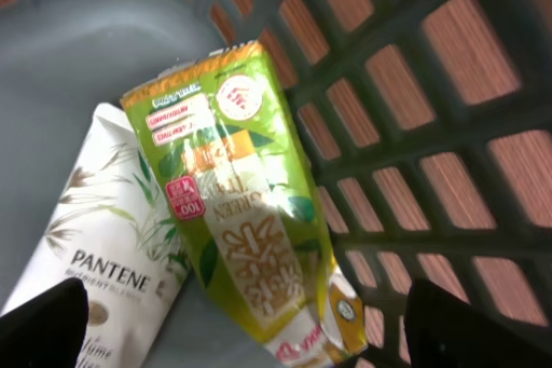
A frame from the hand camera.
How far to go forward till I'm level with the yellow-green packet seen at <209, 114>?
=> 1.5 inches
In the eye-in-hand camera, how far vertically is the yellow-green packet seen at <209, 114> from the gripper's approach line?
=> Up by 1.6 inches
